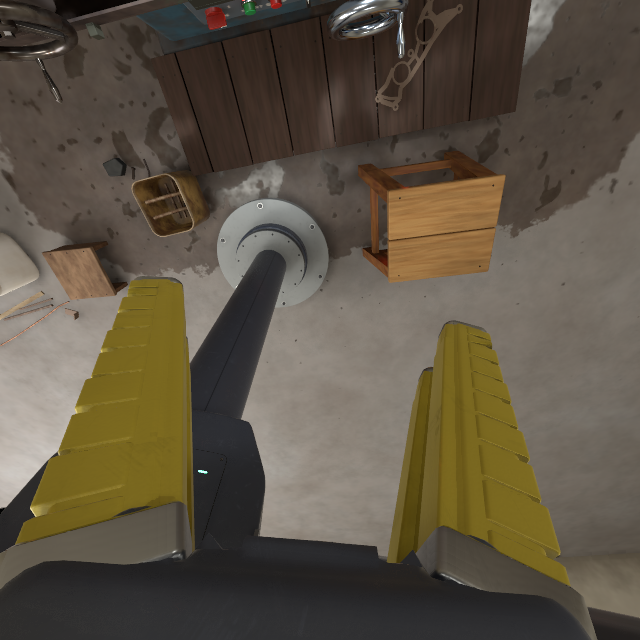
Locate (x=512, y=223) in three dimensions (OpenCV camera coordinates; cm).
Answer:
(89.9, -45.1, 133.5)

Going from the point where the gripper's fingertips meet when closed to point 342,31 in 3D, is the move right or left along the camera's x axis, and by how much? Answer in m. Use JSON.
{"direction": "right", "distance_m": 0.047}

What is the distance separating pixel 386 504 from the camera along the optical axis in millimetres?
2640

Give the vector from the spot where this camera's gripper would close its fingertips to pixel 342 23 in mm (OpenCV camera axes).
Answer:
(42, -513, 340)

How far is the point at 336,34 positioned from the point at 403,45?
12.6 centimetres

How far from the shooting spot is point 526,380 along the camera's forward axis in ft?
6.028

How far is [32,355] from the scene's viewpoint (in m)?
1.768

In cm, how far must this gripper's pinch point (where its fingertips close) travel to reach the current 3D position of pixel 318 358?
162.9

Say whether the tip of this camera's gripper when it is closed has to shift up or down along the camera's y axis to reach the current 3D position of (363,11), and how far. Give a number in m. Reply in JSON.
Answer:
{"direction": "up", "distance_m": 0.508}

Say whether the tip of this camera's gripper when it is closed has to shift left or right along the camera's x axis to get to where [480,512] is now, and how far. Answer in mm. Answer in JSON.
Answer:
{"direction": "right", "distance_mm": 38}

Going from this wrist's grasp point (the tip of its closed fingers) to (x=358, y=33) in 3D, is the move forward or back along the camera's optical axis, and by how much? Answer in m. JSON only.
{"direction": "forward", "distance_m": 0.415}

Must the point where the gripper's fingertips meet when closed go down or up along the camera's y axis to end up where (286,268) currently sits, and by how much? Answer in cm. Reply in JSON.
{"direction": "up", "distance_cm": 24.5}

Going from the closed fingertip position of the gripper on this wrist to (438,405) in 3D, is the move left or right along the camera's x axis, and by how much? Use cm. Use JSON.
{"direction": "right", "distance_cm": 4.2}

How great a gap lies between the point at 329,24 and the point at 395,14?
0.388 ft

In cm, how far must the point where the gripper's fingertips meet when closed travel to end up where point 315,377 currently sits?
173.3

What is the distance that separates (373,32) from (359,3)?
126 mm

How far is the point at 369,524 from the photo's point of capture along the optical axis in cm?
283.9

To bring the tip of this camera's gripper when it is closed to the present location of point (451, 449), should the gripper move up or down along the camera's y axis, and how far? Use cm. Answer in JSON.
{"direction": "down", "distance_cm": 2.6}

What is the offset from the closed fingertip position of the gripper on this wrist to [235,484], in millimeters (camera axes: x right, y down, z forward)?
(-110, 214, 240)

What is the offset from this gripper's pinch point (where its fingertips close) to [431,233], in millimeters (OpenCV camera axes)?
(359, -283, 762)
